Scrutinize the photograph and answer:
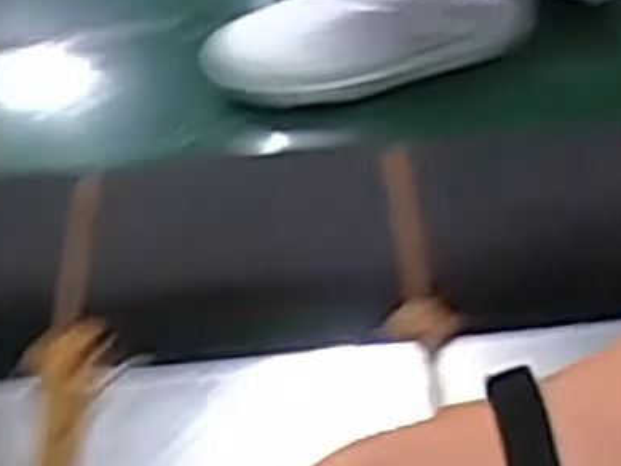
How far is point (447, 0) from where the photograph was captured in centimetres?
102.9

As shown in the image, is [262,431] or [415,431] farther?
[262,431]

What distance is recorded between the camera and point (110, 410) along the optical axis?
0.841 metres

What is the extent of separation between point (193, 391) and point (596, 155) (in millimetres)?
340

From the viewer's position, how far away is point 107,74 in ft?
3.803

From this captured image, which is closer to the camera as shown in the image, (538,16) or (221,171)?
(221,171)

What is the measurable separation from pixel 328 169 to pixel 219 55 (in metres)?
0.157

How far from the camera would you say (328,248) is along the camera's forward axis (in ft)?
3.166

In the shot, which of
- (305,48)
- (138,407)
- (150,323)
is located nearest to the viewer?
(138,407)

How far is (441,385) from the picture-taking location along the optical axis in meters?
0.858

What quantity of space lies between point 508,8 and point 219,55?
25.2 centimetres

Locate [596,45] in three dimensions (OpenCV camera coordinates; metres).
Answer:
(0.261, -0.172, 1.133)

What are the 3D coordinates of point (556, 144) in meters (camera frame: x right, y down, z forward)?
(0.182, -0.066, 0.919)

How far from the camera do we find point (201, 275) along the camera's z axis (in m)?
0.938

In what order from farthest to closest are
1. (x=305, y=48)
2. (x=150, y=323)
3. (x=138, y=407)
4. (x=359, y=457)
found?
(x=305, y=48), (x=150, y=323), (x=138, y=407), (x=359, y=457)

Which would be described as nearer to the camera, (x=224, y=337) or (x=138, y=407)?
(x=138, y=407)

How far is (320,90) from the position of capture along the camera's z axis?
3.502 ft

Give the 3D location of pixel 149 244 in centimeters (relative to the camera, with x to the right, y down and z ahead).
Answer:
(-11.7, 0.9, 91.0)

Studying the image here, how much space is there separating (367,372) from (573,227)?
188 millimetres

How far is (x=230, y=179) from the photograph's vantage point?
36.52 inches

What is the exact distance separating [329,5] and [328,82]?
2.58 inches

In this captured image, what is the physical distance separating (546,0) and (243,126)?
0.290 metres

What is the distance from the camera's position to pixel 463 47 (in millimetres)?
1080
